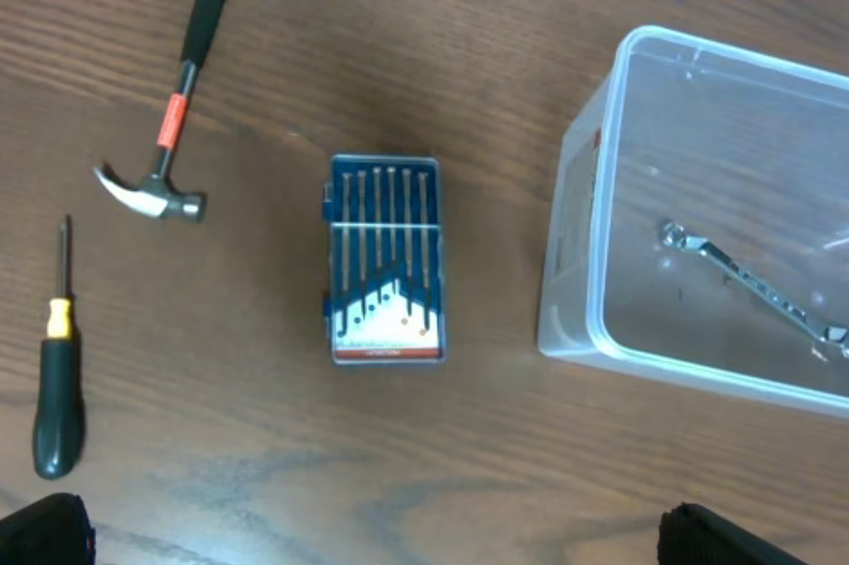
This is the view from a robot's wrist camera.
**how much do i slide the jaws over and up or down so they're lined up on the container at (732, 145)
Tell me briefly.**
The offset is 10 inches right and 0 inches up.

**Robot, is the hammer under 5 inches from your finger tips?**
no

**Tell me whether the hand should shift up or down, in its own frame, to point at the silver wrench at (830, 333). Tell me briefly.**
Go down.

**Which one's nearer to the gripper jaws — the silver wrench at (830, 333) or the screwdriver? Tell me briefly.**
Should be the screwdriver.

